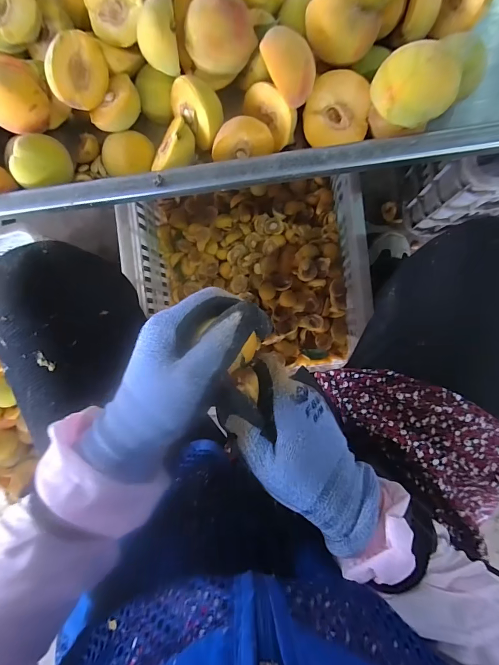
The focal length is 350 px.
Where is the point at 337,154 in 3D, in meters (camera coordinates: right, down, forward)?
(0.077, -0.156, 0.309)

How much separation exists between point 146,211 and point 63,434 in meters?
0.456

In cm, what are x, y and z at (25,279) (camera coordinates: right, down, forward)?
(-21.0, -4.9, 33.1)

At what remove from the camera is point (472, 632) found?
0.780 ft

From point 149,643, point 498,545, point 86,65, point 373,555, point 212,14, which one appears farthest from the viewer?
point 498,545

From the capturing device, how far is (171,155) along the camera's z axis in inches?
13.08

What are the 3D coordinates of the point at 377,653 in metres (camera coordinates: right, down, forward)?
(0.065, 0.163, 0.179)

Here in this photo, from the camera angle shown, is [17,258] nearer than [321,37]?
No

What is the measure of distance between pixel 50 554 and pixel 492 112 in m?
0.543

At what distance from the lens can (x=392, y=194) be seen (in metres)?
0.708

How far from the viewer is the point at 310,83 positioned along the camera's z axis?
0.968ft

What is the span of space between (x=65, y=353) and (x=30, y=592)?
0.186 metres

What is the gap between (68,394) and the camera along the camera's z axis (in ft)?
1.113

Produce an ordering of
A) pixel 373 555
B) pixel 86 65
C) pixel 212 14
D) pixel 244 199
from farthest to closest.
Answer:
pixel 244 199 → pixel 86 65 → pixel 212 14 → pixel 373 555

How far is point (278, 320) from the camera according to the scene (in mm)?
598

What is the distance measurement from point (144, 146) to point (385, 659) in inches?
17.32

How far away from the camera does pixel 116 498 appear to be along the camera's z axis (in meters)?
0.227

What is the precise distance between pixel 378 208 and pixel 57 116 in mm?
540

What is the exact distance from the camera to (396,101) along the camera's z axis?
0.282 meters

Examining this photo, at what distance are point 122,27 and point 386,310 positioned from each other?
367 millimetres

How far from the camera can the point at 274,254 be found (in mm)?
595

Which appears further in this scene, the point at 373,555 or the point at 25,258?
the point at 25,258
